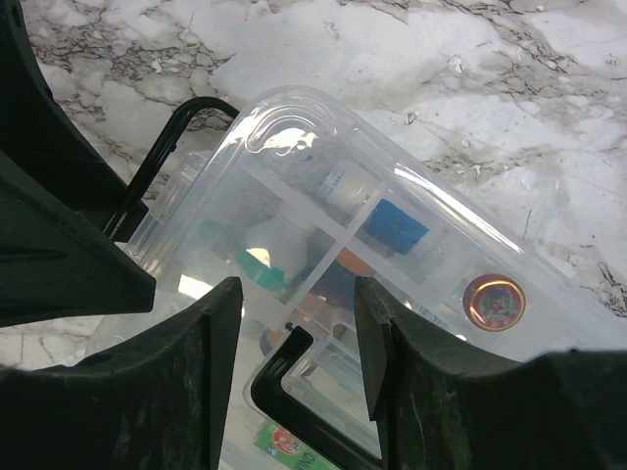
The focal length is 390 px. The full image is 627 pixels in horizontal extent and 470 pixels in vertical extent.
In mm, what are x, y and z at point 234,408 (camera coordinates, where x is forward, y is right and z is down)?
(178, -38, 80)

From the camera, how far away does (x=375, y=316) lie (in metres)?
0.102

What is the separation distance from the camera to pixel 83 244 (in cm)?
12.9

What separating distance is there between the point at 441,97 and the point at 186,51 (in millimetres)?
181

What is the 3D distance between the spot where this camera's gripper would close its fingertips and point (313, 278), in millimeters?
10

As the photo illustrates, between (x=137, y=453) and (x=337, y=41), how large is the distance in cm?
26.2

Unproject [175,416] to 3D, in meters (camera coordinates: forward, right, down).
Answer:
(0.075, -0.027, 0.035)

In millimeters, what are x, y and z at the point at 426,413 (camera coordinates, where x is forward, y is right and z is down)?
(62, 18, 29)

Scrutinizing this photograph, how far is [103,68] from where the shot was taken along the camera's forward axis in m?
0.279

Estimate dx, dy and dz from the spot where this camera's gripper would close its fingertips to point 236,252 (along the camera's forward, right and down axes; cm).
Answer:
(0.8, -2.5, -1.2)

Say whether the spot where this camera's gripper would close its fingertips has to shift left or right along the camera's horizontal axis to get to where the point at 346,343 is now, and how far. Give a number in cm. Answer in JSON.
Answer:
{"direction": "right", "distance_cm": 2.0}

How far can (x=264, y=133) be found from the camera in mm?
147

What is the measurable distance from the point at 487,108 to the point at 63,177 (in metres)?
0.253

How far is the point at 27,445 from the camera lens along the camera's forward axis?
0.041 meters

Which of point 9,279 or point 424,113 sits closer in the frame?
point 9,279

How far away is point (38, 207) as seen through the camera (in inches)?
4.64

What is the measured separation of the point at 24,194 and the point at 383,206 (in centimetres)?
12.0

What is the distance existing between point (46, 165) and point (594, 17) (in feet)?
1.060

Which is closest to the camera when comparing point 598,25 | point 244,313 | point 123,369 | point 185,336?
point 123,369

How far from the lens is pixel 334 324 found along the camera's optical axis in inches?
6.26

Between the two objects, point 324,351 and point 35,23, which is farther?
point 35,23

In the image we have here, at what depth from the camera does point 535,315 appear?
0.171 metres

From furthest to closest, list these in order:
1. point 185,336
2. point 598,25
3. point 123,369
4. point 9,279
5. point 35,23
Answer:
point 35,23
point 598,25
point 9,279
point 185,336
point 123,369

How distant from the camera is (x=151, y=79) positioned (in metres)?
0.277

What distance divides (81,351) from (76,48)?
0.242 metres

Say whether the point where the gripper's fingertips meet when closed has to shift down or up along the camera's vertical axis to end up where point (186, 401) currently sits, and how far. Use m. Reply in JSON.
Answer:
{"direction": "down", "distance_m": 0.017}

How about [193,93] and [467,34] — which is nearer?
[467,34]
